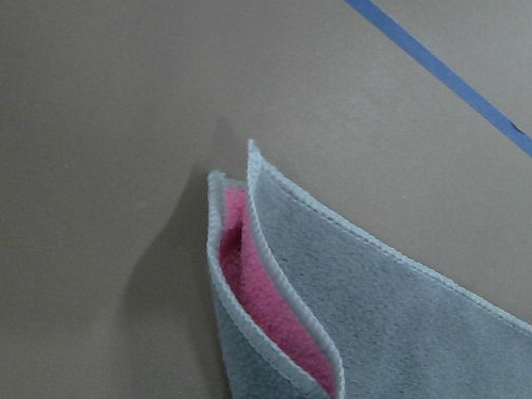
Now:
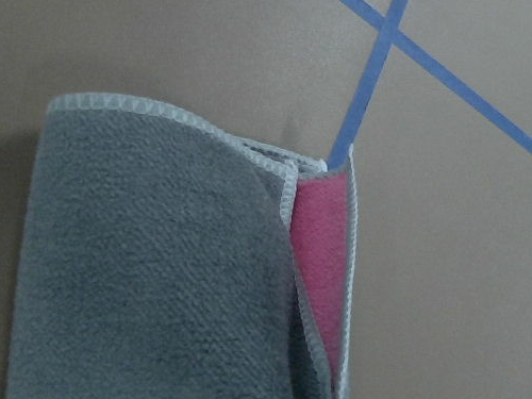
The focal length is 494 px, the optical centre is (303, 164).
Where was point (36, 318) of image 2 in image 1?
out of view
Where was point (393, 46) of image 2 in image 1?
out of view
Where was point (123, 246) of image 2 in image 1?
out of view
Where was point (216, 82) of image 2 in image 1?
[502, 290]
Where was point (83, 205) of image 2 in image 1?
out of view
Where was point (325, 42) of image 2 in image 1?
out of view
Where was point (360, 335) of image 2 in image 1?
out of view
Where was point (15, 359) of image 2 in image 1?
out of view
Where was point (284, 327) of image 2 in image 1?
out of view
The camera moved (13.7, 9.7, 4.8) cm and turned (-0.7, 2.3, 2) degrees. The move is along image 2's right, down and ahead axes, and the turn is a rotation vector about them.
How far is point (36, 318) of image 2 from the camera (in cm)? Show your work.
In image 1: out of view, so can't triangulate
Estimated depth ≈ 15.9 cm
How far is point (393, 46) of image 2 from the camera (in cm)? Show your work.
In image 1: out of view, so can't triangulate
Estimated depth ≈ 27.8 cm
